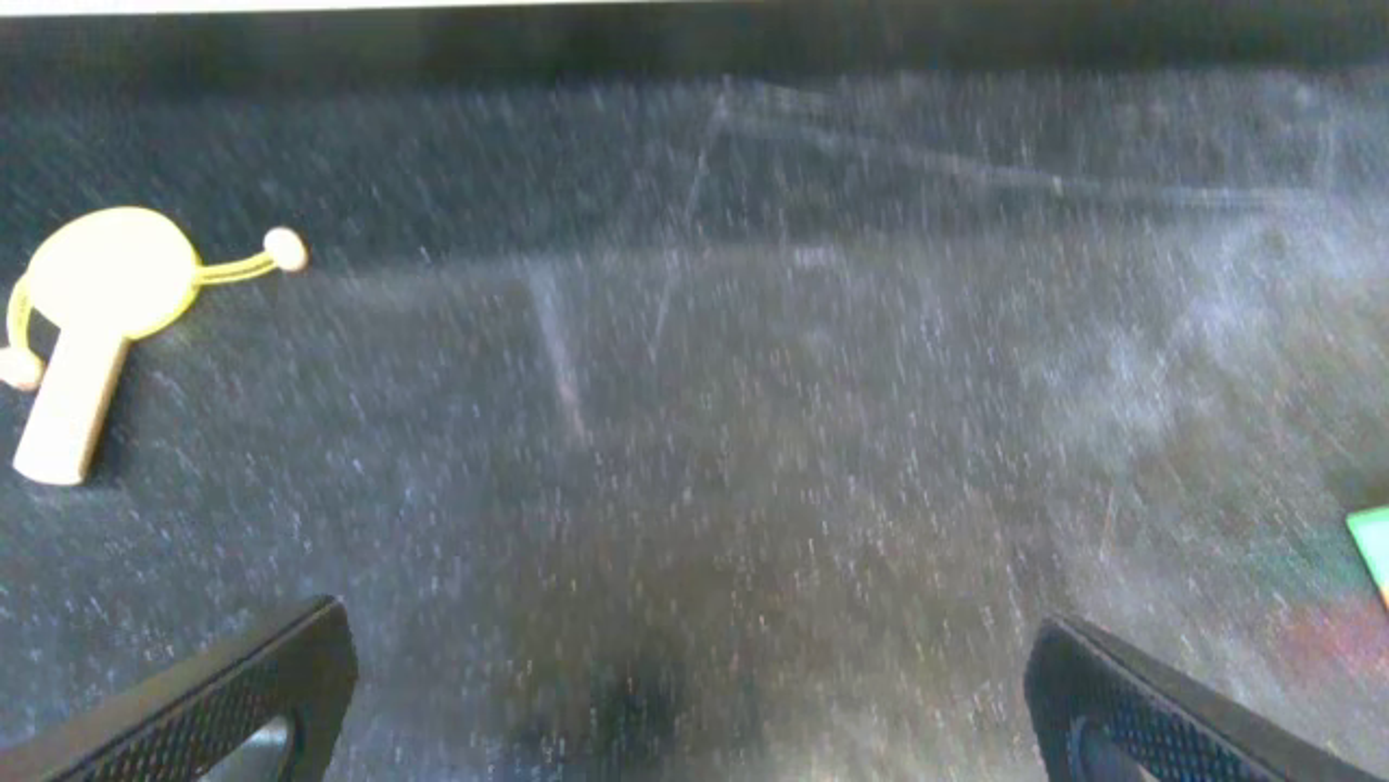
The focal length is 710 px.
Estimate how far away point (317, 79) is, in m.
0.303
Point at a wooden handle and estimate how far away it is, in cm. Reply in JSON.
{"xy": [66, 415], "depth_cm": 22.7}
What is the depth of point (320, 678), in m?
0.089
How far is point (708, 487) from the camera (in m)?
0.245
